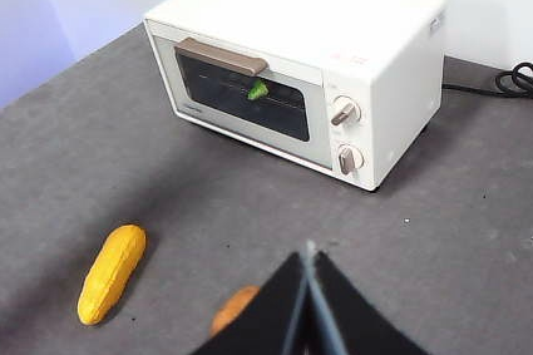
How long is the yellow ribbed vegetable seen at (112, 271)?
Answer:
13.0 cm
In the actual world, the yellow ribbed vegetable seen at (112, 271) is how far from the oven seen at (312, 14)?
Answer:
40.1 cm
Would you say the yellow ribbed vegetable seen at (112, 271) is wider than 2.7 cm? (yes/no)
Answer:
yes
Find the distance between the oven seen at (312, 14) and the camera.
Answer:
72.8 cm
